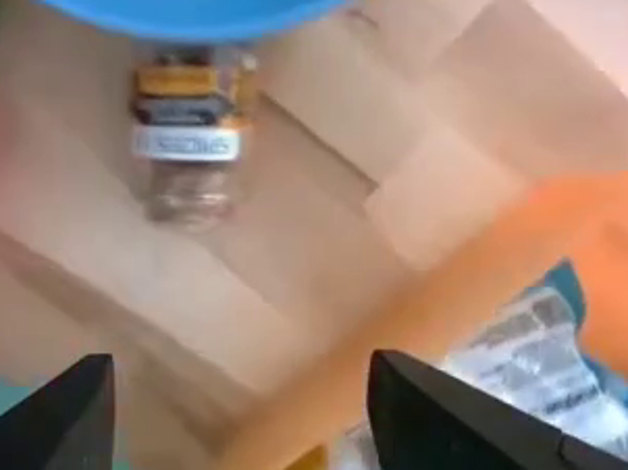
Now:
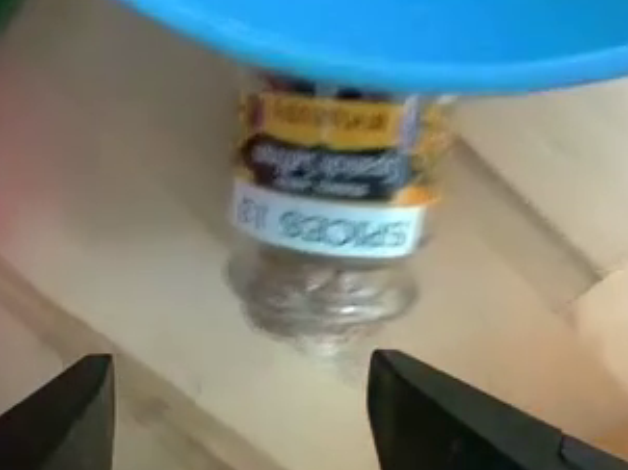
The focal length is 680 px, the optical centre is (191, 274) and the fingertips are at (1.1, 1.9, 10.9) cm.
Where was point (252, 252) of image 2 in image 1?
[146, 167]
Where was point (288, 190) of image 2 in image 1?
[159, 123]
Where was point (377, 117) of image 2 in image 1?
[203, 75]
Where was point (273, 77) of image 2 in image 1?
[143, 58]
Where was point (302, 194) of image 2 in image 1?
[167, 124]
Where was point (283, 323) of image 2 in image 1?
[168, 211]
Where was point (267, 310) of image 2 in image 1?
[157, 204]
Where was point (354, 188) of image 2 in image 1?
[195, 118]
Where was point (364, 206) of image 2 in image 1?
[204, 129]
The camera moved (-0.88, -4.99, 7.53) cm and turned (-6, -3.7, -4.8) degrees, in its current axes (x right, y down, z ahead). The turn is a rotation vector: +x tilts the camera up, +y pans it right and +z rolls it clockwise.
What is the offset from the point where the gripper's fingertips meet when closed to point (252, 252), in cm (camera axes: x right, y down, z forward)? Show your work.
In image 1: (146, 167)
Lens distortion: small
Corrected for the turn = (146, 167) rotated by (6, 3.7, 4.8) degrees = (202, 91)
Parallax in y = 91 - 252 = -161 px
Pixels from centre = 91 - 274 = -183 px
Depth = (focal length · move down - pixels from centre · move ahead) / parallax = (680 · (-4.99) - (-183) · 7.53) / (-161) = (-3393.2 - (-1377.99)) / (-161) = -2015.21 / (-161) = 12.5 cm
Right of the camera = (x - centre x) · depth / focal length = (252 - 191) · 12.5 / 680 = 1.1 cm
Down from the camera = (y - centre y) · depth / focal length = (252 - 274) · 12.5 / 680 = -0.4 cm
Offset = (right, down, depth) - fingertips = (1.1, -0.4, 12.5) - (1.1, 1.9, 10.9) = (0.0, -2.3, 1.6) cm
If I closed now, would that point be between the fingertips? no
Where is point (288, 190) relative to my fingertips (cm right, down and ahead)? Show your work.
In image 1: (159, 123)
Lens distortion: small
Corrected for the turn = (159, 123) rotated by (6, 3.7, 4.8) degrees = (219, 46)
Parallax in y = 46 - 190 = -144 px
Pixels from centre = 46 - 274 = -228 px
Depth = (focal length · move down - pixels from centre · move ahead) / parallax = (680 · (-4.99) - (-228) · 7.53) / (-144) = (-3393.2 - (-1716.84)) / (-144) = -1676.36 / (-144) = 11.6 cm
Right of the camera = (x - centre x) · depth / focal length = (288 - 191) · 11.6 / 680 = 1.7 cm
Down from the camera = (y - centre y) · depth / focal length = (190 - 274) · 11.6 / 680 = -1.4 cm
Offset = (right, down, depth) - fingertips = (1.7, -1.4, 11.6) - (1.1, 1.9, 10.9) = (0.6, -3.3, 0.7) cm
If I closed now, would that point be between the fingertips? no
